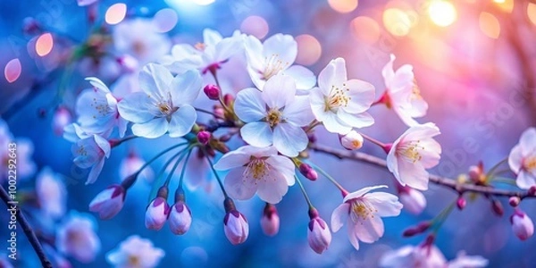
- Has the brown branch located at (432, 177) got more than 30 centimeters of space between it and the camera? Answer yes or no.
- Yes
- Has the pink flower bud located at (319, 235) got more than 55 centimeters of space between it and the camera? Answer yes or no.
- No
- Has the flower petal located at (151, 128) got more than 20 centimeters of space between it and the camera? Answer yes or no.
- Yes
- Has the blossom facing camera located at (162, 103) got more than 83 centimeters of space between it and the camera? Answer yes or no.
- No
- Has the spot at (239, 182) got more than 20 centimeters of space between it and the camera? Answer yes or no.
- Yes
- Has the spot at (378, 46) got more than 20 centimeters of space between it and the camera? Answer yes or no.
- Yes
- Kindly provide the distance between the flower petal located at (151, 128) and the pink flower bud located at (319, 235).
- 8.0 centimeters
